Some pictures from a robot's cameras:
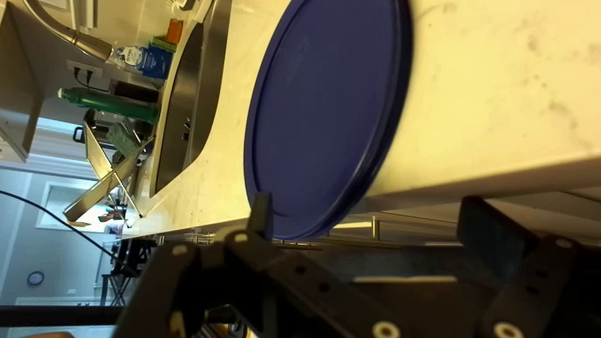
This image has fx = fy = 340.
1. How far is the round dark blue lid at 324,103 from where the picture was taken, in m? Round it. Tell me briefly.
Around 0.2 meters.
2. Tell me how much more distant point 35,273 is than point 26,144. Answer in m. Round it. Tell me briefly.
It's 3.1 meters deeper.
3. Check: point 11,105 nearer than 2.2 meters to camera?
Yes.
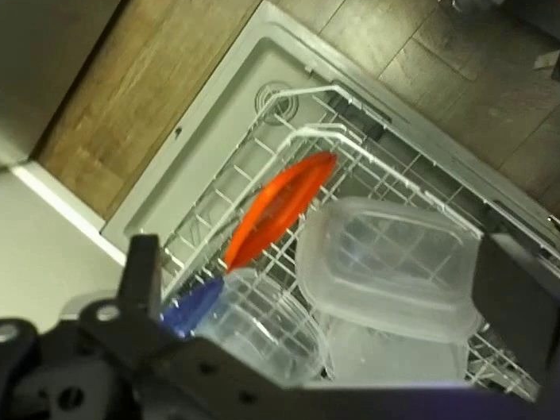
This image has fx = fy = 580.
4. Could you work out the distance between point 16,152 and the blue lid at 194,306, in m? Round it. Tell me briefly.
Somewhere around 0.8 meters.
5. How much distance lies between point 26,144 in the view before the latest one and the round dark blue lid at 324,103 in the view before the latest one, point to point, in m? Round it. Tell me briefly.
About 1.9 meters.
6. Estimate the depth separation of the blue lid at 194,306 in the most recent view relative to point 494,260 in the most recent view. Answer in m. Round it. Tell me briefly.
The gap is 0.6 meters.
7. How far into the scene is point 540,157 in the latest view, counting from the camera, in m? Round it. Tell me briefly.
Roughly 1.2 meters.
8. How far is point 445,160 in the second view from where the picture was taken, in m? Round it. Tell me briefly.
Approximately 1.1 meters.
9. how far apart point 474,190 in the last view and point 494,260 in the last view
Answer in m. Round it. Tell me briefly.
About 0.9 meters.
